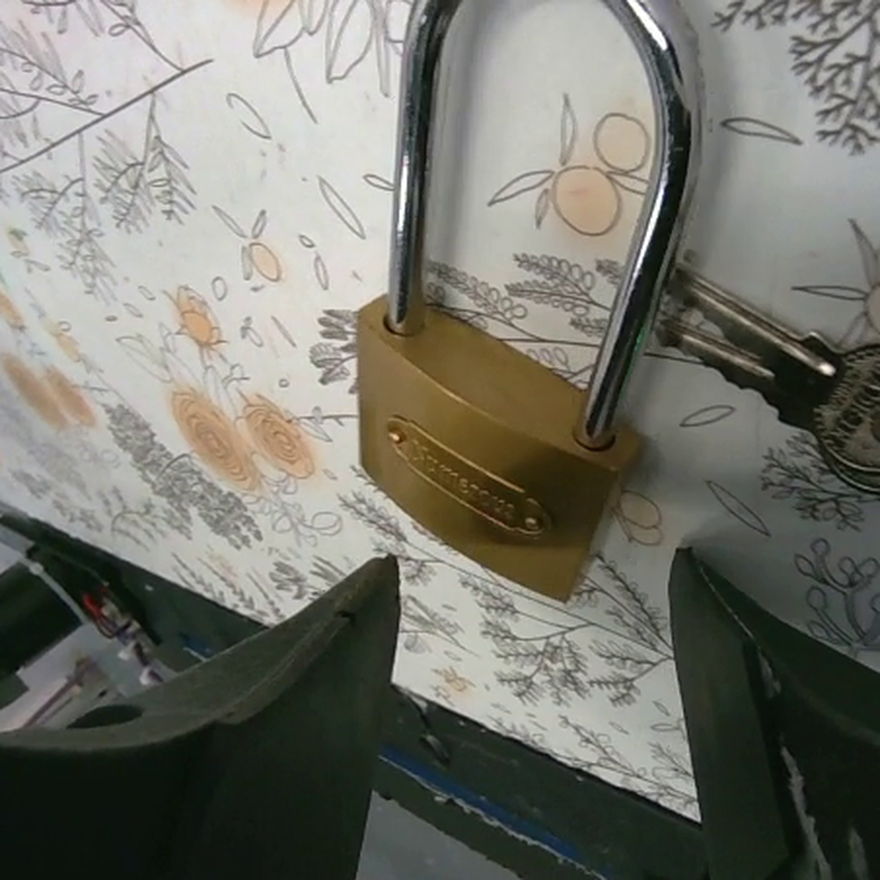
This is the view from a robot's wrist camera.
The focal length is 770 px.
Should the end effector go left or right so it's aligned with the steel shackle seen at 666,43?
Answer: From what I can see, right.
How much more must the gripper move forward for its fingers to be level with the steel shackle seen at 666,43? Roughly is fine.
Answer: 0.01 meters forward.
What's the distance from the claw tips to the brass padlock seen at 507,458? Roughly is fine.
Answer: Around 0.03 meters, I'd say.
